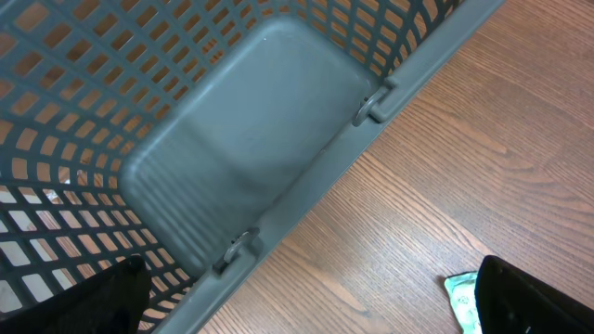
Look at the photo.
lens-to-grey basket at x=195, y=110 distance = 449 millimetres
the grey basket left/right from fingers = 155 millimetres to the left
